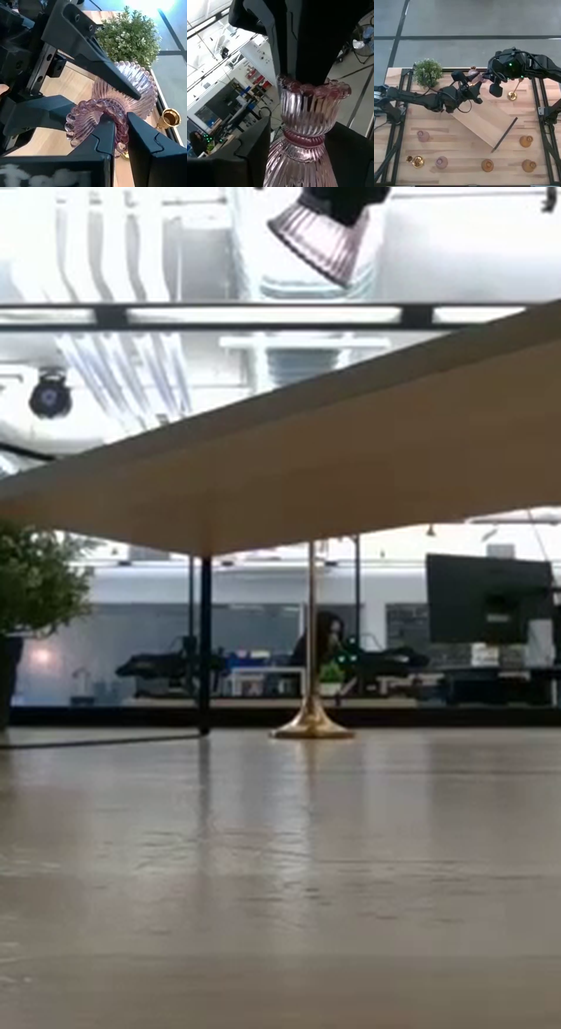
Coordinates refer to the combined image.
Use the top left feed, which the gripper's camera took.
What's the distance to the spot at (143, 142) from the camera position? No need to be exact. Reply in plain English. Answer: About 7 cm from the camera.
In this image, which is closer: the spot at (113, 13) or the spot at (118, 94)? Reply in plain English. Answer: the spot at (118, 94)
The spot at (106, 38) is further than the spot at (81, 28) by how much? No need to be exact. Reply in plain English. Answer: The spot at (106, 38) sits 36 cm further back.
